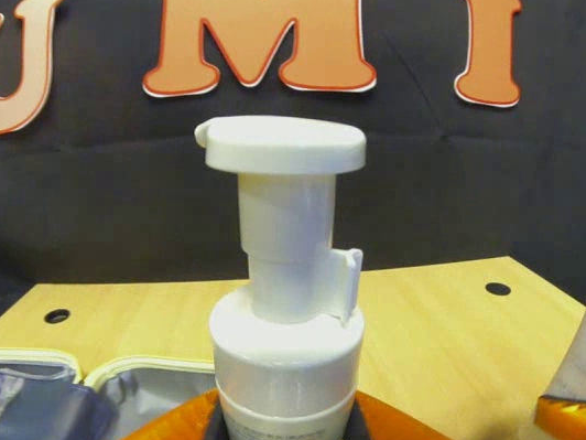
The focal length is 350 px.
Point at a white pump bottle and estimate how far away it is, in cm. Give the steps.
Pixel: (286, 322)
Endpoints: (213, 310), (359, 310)
Span in pixels = 359 − 213 = 146 px
True span ≈ 4.3 cm
Distance = focal length × true span / span in pixels = 350 × 4.3 / 146 = 10.3 cm
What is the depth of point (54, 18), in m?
0.388
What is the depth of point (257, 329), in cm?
9.3
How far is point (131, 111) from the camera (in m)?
0.512
